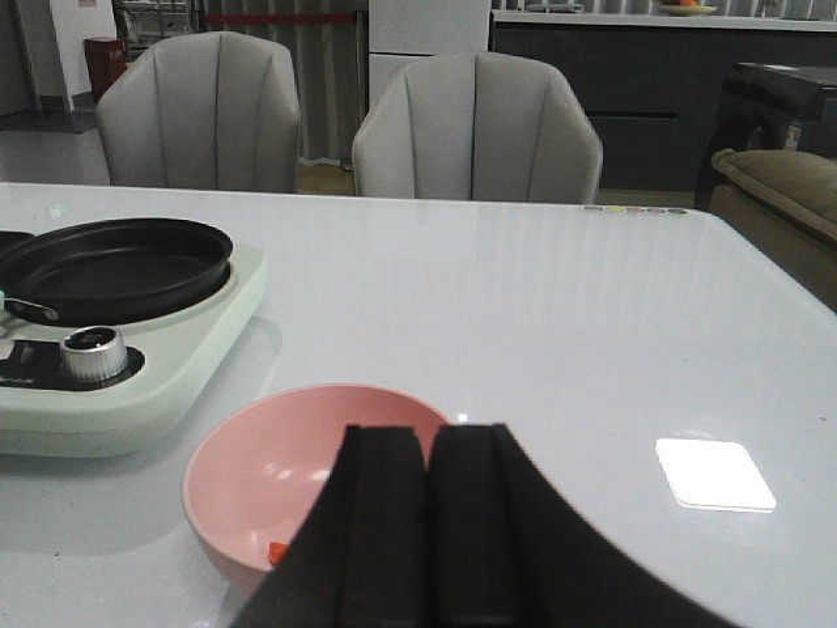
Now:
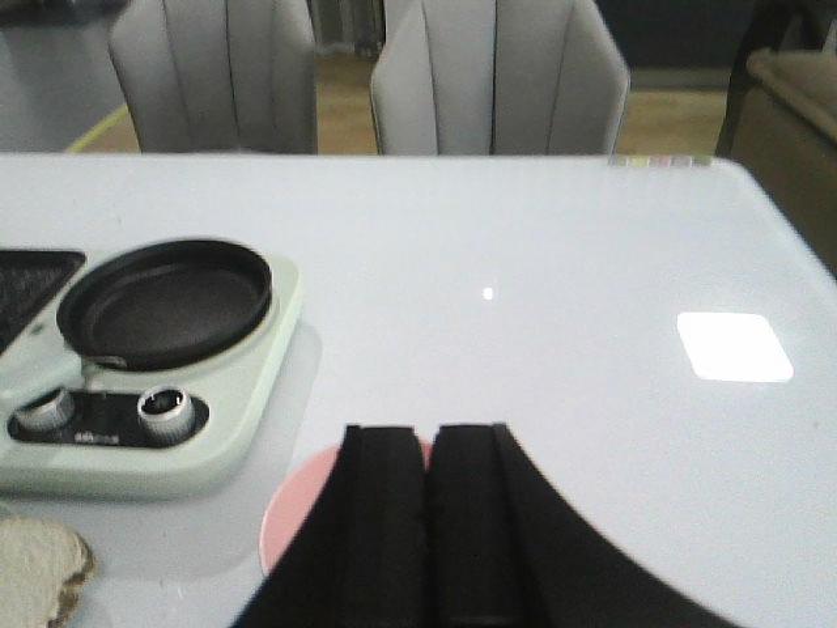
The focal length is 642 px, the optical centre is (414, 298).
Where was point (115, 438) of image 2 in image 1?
[29, 381]
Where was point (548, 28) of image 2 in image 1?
[525, 107]
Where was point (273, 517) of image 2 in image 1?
[206, 459]
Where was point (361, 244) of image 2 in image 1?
[333, 257]
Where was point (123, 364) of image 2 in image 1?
[54, 316]
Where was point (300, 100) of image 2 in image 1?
[281, 172]
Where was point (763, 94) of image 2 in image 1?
[729, 189]
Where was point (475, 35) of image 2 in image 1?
[455, 112]
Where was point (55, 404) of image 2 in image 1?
out of view
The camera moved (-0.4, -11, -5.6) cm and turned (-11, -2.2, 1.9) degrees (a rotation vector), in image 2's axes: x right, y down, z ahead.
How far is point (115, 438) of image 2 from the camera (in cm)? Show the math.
Match in image 1: (29, 381)
Lens distortion: small
Without the rotation = (29, 381) rotated by (11, 2.2, -1.9) degrees = (66, 269)
Disparity in y = 269 - 438 = -169 px
Pixels from centre = 269 - 298 = -29 px
Depth = (focal length * move down - pixels from centre * move ahead) / disparity = (642 * (-11) - (-29) * (-5.6)) / (-169) = (-7062 - 162.4) / (-169) = -7224.4 / (-169) = 42.7 cm
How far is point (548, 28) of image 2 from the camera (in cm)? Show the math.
Match in image 1: (525, 107)
Lens distortion: small
Without the rotation = (525, 107) rotated by (11, 2.2, -1.9) degrees = (552, -44)
Disparity in y = -44 - 28 = -72 px
Pixels from centre = -44 - 298 = -342 px
Depth = (focal length * move down - pixels from centre * move ahead) / disparity = (642 * (-11) - (-342) * (-5.6)) / (-72) = (-7062 - 1915.2) / (-72) = -8977.2 / (-72) = 124.7 cm
